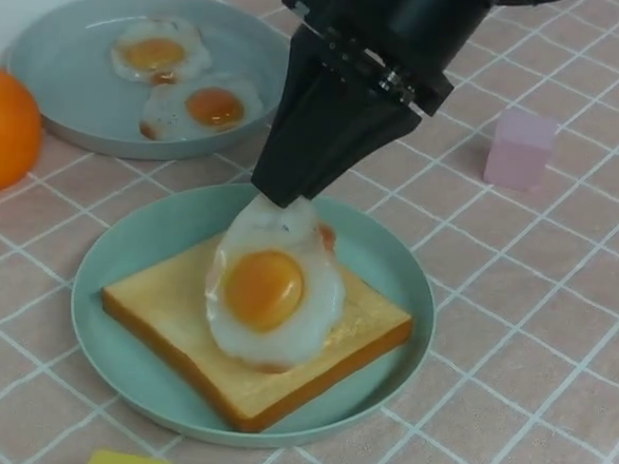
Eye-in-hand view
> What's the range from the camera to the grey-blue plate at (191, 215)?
581 mm.
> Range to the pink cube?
664 mm.
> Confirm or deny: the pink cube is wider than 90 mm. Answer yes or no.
No.
